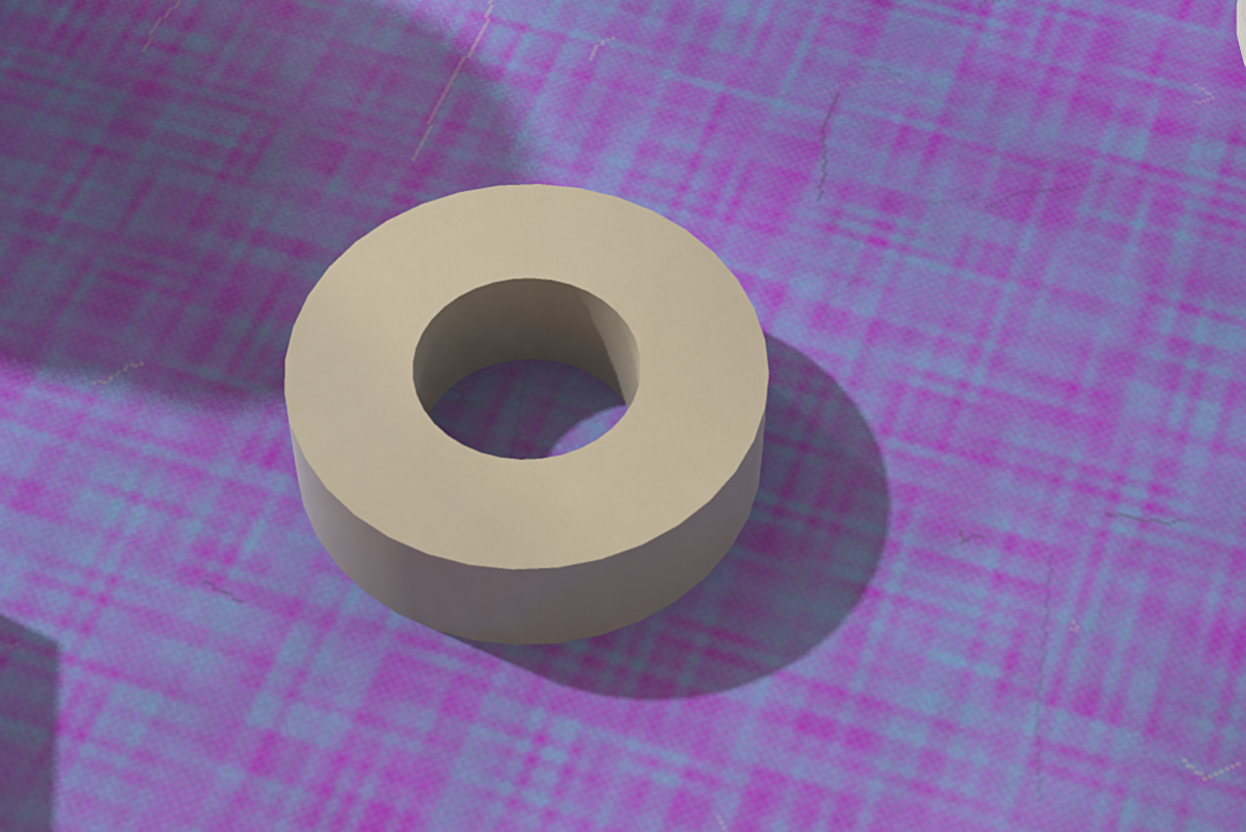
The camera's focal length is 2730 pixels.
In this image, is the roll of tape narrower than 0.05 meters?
no
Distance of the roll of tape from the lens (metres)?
0.367
